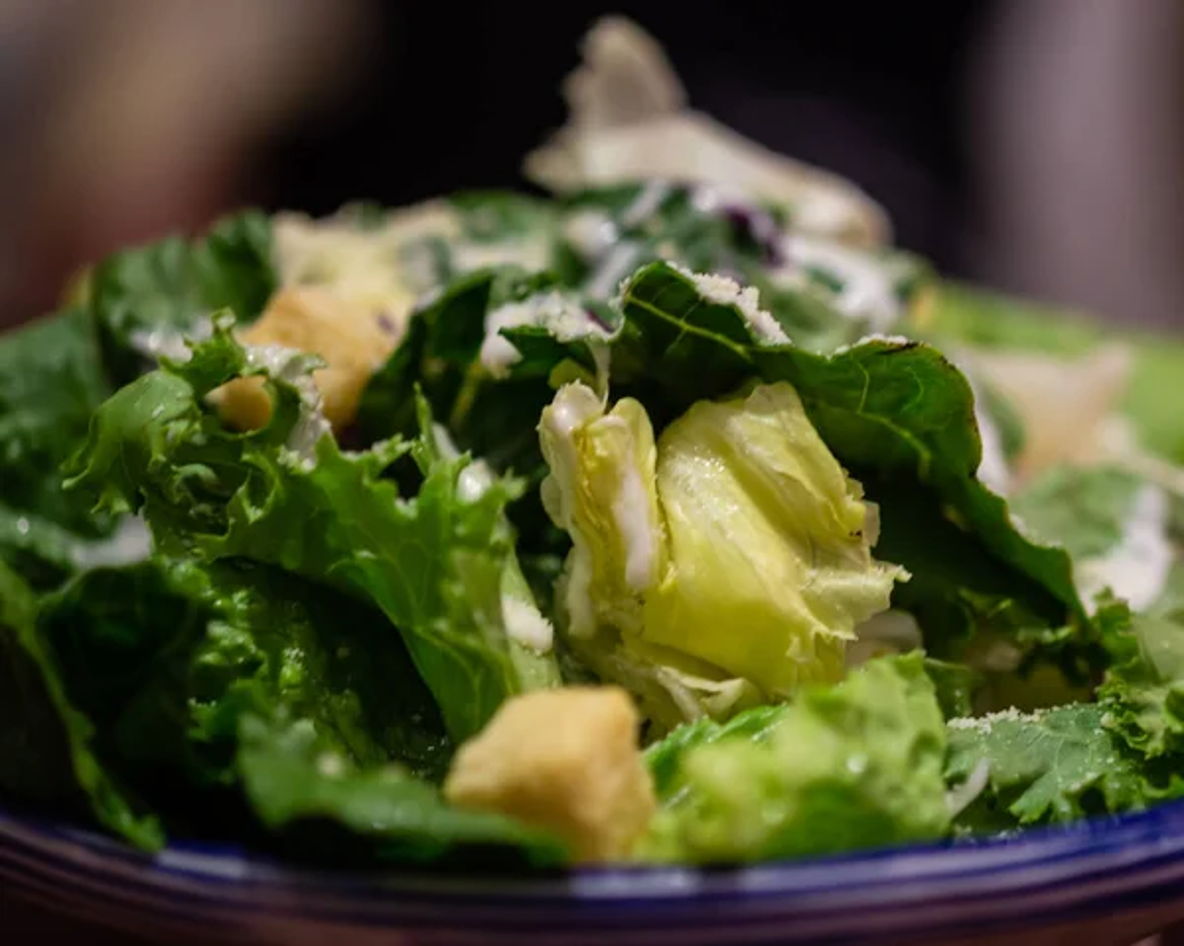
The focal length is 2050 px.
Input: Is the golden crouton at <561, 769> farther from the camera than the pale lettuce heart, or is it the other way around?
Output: The pale lettuce heart
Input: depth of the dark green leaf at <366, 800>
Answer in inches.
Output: Approx. 8 inches
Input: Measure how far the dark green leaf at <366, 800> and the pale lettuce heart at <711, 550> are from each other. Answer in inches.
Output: Approx. 2 inches
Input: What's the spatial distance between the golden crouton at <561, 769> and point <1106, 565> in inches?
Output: Approx. 5 inches
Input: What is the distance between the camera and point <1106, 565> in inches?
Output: Approx. 12 inches
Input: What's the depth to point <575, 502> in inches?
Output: Approx. 10 inches
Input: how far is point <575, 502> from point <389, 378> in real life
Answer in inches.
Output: Approx. 2 inches
